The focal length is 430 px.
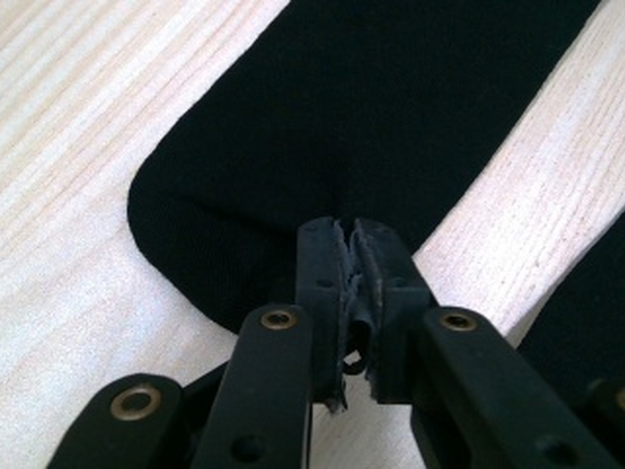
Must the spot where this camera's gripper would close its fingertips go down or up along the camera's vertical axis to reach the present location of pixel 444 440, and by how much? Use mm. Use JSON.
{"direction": "down", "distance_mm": 24}

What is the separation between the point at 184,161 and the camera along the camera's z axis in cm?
10.5

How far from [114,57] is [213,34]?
32mm

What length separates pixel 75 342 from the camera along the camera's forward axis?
0.107m

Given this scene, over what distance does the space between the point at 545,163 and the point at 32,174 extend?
14.9cm

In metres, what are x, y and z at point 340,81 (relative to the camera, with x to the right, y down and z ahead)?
(0.009, -0.047, 0.130)

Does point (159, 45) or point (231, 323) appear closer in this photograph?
point (231, 323)

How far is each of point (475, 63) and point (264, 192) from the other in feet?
0.274

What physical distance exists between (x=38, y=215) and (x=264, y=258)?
0.222ft

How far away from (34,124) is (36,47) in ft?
0.088

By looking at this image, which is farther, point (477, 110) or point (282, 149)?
point (477, 110)

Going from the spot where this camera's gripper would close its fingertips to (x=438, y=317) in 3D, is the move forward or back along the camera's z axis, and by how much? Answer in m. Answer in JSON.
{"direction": "back", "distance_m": 0.044}

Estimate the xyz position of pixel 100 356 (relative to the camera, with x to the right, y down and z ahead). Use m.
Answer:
(-0.054, 0.031, 0.106)

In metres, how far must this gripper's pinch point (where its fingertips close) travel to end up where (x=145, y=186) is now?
0.058

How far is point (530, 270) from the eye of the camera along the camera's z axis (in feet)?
0.384

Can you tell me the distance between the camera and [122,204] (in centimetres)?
11.8

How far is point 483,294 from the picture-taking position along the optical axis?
0.376 ft

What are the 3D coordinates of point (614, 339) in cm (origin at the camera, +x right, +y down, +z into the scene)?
(7.9, 2.7, 11.1)

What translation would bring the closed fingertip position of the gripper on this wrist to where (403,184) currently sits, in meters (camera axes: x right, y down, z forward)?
(0.018, -0.022, 0.008)

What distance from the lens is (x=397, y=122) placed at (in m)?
0.127

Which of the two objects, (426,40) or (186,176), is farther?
(426,40)

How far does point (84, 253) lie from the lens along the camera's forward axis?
0.372ft

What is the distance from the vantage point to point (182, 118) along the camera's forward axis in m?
0.125

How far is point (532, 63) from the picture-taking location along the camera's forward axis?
0.136m
